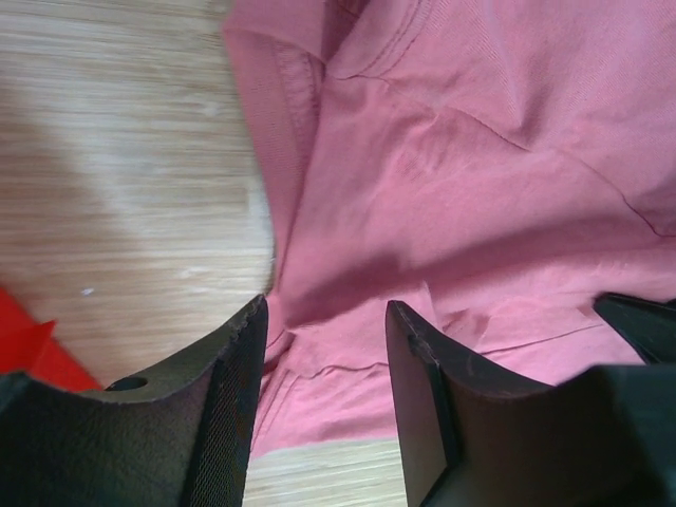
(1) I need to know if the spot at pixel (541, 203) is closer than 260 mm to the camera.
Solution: yep
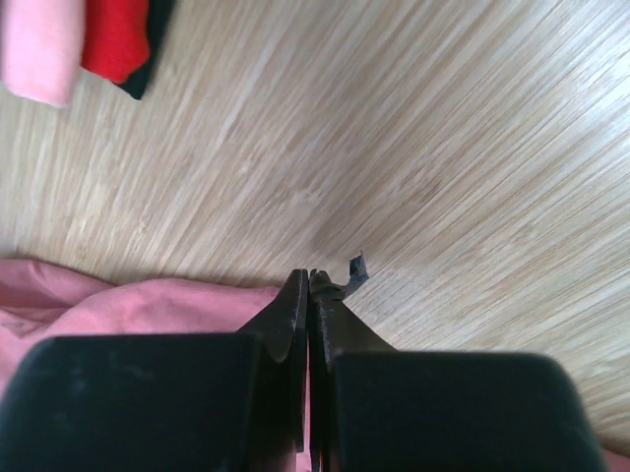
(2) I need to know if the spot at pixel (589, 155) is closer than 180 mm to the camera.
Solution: yep
